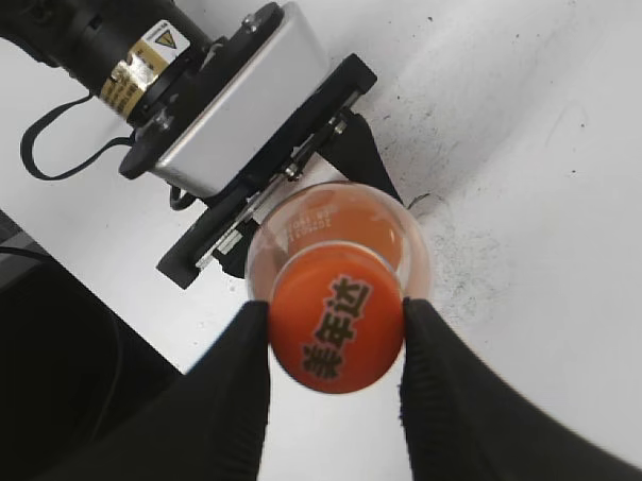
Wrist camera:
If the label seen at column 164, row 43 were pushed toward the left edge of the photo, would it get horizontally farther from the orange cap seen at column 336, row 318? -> yes
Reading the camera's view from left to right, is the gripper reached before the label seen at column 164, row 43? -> no
